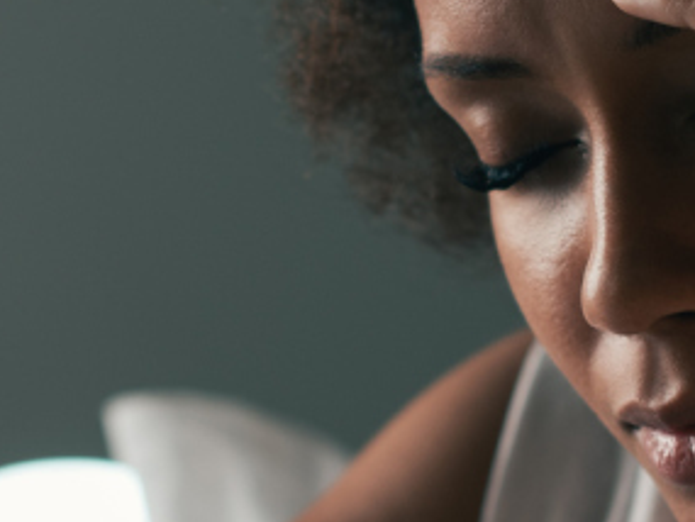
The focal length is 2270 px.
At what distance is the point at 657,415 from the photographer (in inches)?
33.0

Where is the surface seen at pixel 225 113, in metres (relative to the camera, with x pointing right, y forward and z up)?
(-0.12, 2.16, 0.14)

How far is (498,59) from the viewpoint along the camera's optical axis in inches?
31.6

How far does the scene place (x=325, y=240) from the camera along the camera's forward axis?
88.5 inches

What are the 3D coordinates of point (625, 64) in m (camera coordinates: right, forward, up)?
(0.10, 0.77, 0.07)

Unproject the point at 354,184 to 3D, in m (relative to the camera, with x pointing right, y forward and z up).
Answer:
(0.00, 1.18, 0.04)

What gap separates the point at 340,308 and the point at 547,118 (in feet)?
4.84

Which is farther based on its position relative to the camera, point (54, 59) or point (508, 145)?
point (54, 59)

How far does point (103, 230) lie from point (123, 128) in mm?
103

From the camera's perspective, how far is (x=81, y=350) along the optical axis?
219 centimetres

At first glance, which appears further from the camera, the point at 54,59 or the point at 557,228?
the point at 54,59

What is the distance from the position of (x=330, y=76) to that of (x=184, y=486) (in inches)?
20.4

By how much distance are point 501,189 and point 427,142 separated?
0.26m

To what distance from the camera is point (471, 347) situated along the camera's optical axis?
236 cm

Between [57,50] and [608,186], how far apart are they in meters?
1.36

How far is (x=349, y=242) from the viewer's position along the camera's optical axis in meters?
2.26

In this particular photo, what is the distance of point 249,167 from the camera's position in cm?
218

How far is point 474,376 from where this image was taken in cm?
121

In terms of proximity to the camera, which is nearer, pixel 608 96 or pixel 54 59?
pixel 608 96

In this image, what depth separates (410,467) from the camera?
3.90ft

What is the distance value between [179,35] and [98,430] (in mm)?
404
